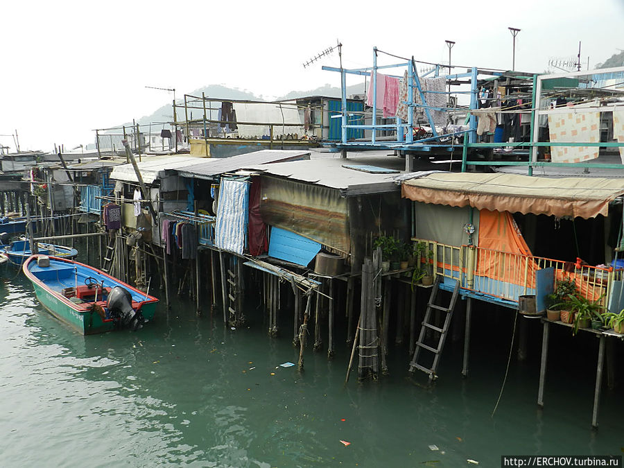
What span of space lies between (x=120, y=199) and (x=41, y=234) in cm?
1532

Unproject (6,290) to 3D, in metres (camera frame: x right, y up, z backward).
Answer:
(-12.59, -2.32, -20.92)

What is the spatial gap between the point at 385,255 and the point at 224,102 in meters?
13.7

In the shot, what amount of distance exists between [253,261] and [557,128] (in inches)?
328

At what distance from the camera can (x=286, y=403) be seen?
11297 mm

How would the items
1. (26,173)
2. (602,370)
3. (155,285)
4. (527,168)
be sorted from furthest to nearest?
(26,173)
(155,285)
(527,168)
(602,370)

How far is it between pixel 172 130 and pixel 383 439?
1425 inches

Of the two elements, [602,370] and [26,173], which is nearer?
[602,370]

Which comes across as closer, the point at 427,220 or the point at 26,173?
the point at 427,220

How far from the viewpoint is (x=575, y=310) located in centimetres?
923

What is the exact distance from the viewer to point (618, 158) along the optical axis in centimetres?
1202

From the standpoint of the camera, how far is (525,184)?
10430mm

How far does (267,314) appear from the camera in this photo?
16922 mm

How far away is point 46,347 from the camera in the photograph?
14.9 m

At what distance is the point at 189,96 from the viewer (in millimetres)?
19938

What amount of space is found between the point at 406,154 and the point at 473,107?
2237mm

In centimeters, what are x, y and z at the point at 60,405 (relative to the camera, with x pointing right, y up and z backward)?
(-574, -393, -1159)

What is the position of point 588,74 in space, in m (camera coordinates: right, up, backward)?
(5.70, 3.28, -10.45)

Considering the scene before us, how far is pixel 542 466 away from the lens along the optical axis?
8977 millimetres

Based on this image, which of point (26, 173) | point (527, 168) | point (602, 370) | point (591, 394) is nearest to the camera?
point (602, 370)

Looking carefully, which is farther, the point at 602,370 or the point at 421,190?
the point at 421,190

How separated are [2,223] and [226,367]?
20.8 m

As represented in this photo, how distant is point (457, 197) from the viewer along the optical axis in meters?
10.9
